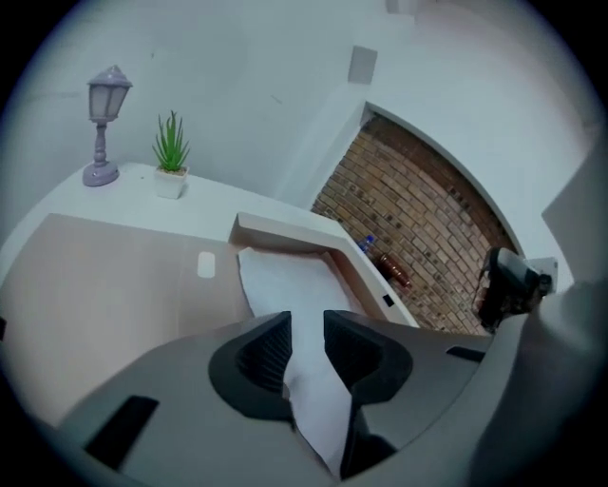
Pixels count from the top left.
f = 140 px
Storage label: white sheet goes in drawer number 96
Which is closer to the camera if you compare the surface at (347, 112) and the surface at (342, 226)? surface at (347, 112)
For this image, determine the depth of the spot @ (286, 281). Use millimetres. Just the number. 199
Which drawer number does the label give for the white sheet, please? Drawer number 96
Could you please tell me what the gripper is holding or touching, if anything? The gripper is holding a thin, white, sheet-like piece of material.
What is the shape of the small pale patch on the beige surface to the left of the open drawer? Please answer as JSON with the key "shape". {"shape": "rounded rectangle"}
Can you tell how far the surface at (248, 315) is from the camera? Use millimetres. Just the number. 134
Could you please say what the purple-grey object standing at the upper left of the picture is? A lantern-style lamp
